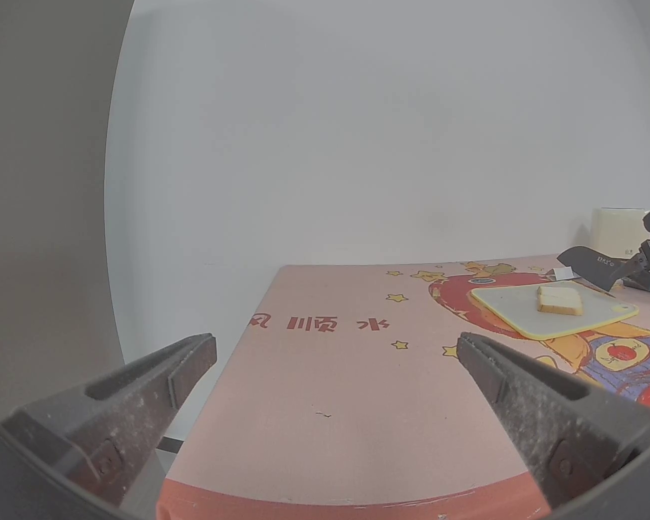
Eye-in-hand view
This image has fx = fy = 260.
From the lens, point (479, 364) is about 3.4 in away.
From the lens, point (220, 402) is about 8.2 in away.
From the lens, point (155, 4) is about 19.3 in away.
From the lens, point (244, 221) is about 25.7 in away.
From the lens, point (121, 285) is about 26.8 in away.
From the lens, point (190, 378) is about 3.5 in away.
